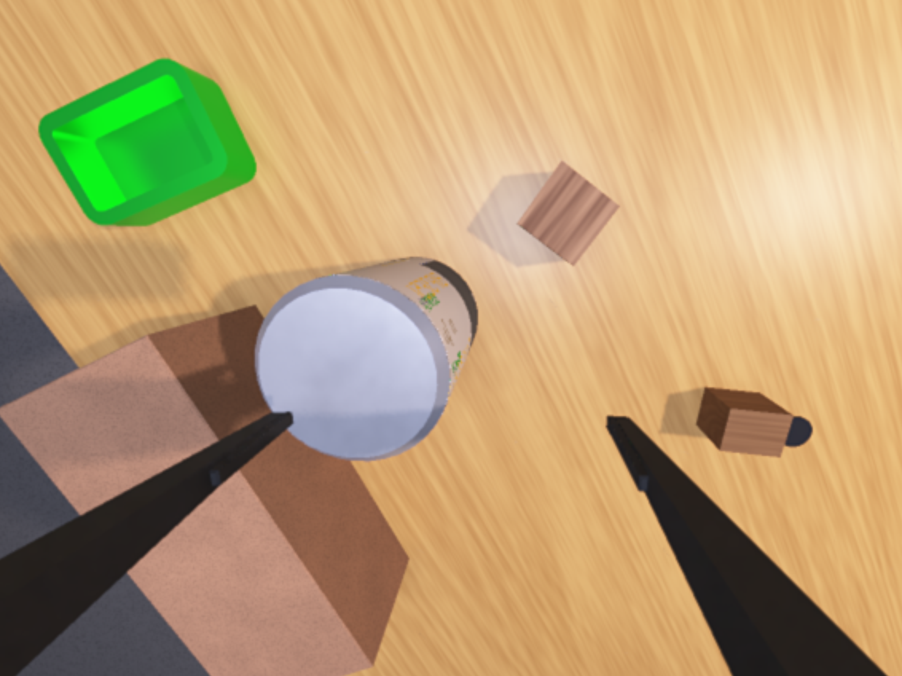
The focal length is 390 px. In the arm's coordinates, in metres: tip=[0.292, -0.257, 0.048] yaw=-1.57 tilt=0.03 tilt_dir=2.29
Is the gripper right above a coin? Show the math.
Coin: pixel (799, 432)
Where the gripper would land: (484, 325)
Gap right in the picture ≈ 0.209 m
Gap up in the picture ≈ -0.069 m
Picture right, in the arm's axes = (cos(yaw), sin(yaw)) = (cos(-1.57), sin(-1.57)) = (0.001, -1.000)
Picture up, in the arm's axes = (-sin(yaw), cos(yaw)) = (1.000, 0.001)
Move = gap right * picture right + gap up * picture up = 0.209 * (0.001, -1.000) + (-0.069) * (1.000, 0.001) = (-0.069, -0.209) m
New position = tip + move = (0.292, -0.257) + (-0.069, -0.209) = (0.223, -0.466) m
Distance to move = sqrt((-0.069)^2 + (-0.209)^2) = 0.220 m
Lined up (within 0.02 m)? 0.220 >= 0.02, so no
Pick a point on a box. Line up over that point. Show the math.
Box: pixel (260, 542)
Where the gripper would land: (484, 325)
Gap right in the picture ≈ -0.110 m
Gap up in the picture ≈ -0.100 m
Picture right, in the arm's axes = (cos(yaw), sin(yaw)) = (cos(-1.57), sin(-1.57)) = (0.001, -1.000)
Picture up, in the arm's axes = (-sin(yaw), cos(yaw)) = (1.000, 0.001)
Move = gap right * picture right + gap up * picture up = -0.110 * (0.001, -1.000) + (-0.100) * (1.000, 0.001) = (-0.100, 0.110) m
New position = tip + move = (0.292, -0.257) + (-0.100, 0.110) = (0.192, -0.147) m
Distance to move = sqrt((-0.100)^2 + 0.110^2) = 0.149 m
Already lined up (within 0.02 m)? 0.149 >= 0.02, so no
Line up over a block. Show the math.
Block: pixel (568, 214)
Where the gripper would land: (484, 325)
Gap right in the picture ≈ 0.046 m
Gap up in the picture ≈ 0.067 m
Picture right, in the arm's axes = (cos(yaw), sin(yaw)) = (cos(-1.57), sin(-1.57)) = (0.001, -1.000)
Picture up, in the arm's axes = (-sin(yaw), cos(yaw)) = (1.000, 0.001)
Move = gap right * picture right + gap up * picture up = 0.046 * (0.001, -1.000) + 0.067 * (1.000, 0.001) = (0.067, -0.046) m
New position = tip + move = (0.292, -0.257) + (0.067, -0.046) = (0.359, -0.303) m
Distance to move = sqrt(0.067^2 + (-0.046)^2) = 0.081 m
Already lined up (within 0.02 m)? 0.081 >= 0.02, so no
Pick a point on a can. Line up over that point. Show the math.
Can: pixel (367, 356)
Where the gripper would land: (484, 325)
Gap right in the picture ≈ -0.032 m
Gap up in the picture ≈ 0.015 m, ignoring height (the point only appears below the landing spot because of the viewpoint)
Picture right, in the arm's axes = (cos(yaw), sin(yaw)) = (cos(-1.57), sin(-1.57)) = (0.001, -1.000)
Picture up, in the arm's axes = (-sin(yaw), cos(yaw)) = (1.000, 0.001)
Move = gap right * picture right + gap up * picture up = -0.032 * (0.001, -1.000) + 0.015 * (1.000, 0.001) = (0.015, 0.032) m
New position = tip + move = (0.292, -0.257) + (0.015, 0.032) = (0.307, -0.225) m
Distance to move = sqrt(0.015^2 + 0.032^2) = 0.035 m
Already lined up (within 0.02 m)? 0.035 >= 0.02, so no
